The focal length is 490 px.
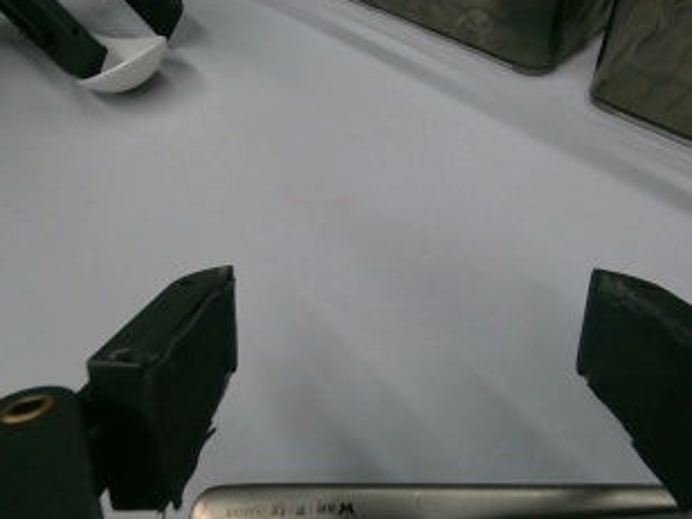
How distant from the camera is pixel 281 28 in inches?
10.06

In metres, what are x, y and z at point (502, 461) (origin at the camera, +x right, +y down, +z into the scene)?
(0.036, 0.047, 0.111)

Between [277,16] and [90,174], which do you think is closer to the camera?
[90,174]

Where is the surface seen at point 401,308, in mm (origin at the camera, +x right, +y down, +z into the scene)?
(16, 14, 140)

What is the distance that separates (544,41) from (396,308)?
0.425ft

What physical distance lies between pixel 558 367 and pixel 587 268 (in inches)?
1.35

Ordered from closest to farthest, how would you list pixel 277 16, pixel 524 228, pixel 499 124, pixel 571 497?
pixel 571 497
pixel 524 228
pixel 499 124
pixel 277 16

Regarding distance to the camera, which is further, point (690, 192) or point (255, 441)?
point (690, 192)

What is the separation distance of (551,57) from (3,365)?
22.3 cm

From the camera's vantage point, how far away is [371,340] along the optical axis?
0.14m

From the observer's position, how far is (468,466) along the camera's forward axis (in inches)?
4.40

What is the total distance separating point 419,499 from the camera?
107 millimetres

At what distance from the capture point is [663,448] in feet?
0.23

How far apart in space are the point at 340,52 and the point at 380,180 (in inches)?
3.62

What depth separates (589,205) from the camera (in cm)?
15.4

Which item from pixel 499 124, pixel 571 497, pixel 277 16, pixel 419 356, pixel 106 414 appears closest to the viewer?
pixel 106 414

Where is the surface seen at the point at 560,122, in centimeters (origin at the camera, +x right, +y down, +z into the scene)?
(8.1, -5.2, 18.1)

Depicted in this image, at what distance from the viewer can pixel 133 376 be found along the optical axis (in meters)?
0.06

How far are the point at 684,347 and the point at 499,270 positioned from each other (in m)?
0.08

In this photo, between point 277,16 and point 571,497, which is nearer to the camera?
point 571,497

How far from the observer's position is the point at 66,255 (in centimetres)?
17.2

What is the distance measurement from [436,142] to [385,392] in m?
0.10

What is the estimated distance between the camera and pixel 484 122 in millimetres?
187
